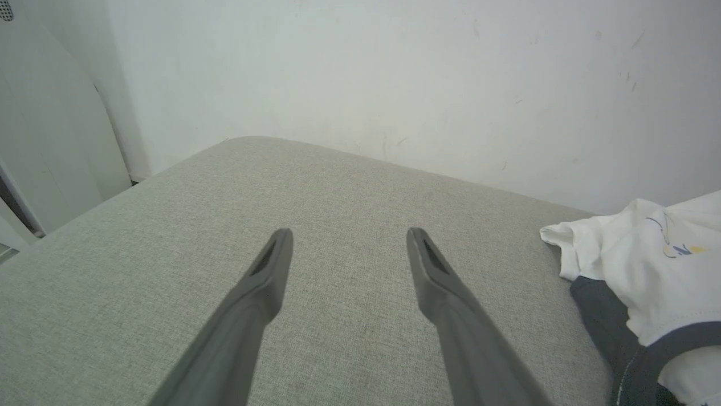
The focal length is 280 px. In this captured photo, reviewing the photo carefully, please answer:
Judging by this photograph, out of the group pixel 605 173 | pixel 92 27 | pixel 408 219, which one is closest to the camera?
pixel 408 219

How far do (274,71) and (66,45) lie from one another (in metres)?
0.642

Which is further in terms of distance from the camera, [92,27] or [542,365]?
[92,27]

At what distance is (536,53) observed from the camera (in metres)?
0.477

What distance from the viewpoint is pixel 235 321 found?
0.216 ft

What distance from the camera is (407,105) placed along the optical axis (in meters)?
0.583

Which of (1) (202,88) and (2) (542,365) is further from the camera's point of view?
(1) (202,88)

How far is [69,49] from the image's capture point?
711 millimetres

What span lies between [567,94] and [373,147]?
0.390 metres

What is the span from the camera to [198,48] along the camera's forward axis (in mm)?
629

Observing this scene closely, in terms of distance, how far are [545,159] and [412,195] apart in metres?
0.372

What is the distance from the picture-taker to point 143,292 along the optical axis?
21.6 centimetres

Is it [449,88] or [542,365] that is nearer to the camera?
[542,365]

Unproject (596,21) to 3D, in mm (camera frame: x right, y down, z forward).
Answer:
(386, -297, 430)

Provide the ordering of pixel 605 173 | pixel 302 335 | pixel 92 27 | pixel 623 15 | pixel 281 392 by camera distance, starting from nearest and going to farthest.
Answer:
pixel 281 392 → pixel 302 335 → pixel 623 15 → pixel 605 173 → pixel 92 27

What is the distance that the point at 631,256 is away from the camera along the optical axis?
0.224m

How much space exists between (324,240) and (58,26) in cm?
101.4

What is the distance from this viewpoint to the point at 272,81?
0.630 metres

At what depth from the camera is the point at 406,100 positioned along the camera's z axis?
1.898 feet

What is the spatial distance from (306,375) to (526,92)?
57.5 cm

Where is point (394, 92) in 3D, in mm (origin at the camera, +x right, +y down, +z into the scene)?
(69, -228, 577)

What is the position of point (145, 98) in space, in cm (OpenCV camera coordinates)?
(-58.9, -28.5, 74.2)

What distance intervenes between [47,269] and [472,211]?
0.436 metres
